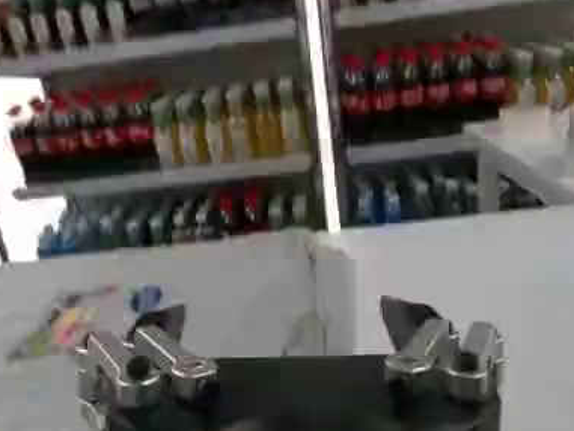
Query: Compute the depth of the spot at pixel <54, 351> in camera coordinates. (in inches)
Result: Around 15.7 in.
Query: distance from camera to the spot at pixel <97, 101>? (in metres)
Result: Around 1.244 m.
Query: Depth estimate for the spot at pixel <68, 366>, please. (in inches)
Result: Around 14.9 in.
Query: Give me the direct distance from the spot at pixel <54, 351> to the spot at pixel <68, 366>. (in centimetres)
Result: Around 2.9 cm.
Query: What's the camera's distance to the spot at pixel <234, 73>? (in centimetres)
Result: Around 131.3 cm.
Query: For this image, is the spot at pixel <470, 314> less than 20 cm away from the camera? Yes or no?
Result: No.
